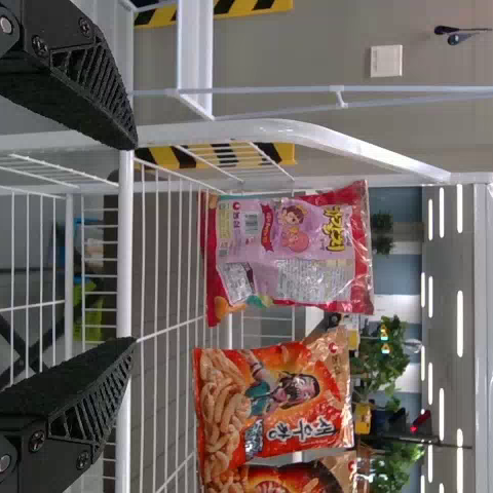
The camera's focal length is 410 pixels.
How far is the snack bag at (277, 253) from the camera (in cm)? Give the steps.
Physical span ≈ 21.3 cm
Endpoints: (206, 259), (371, 247)
Span in pixels = √((371 − 206)² + (259 − 247)²) = 165 px
Depth = focal length × physical span ÷ span in pixels = 410 × 21.3 ÷ 165 = 52.9 cm
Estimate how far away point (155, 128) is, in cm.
34.1
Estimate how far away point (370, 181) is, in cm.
55.7
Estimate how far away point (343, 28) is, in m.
1.586
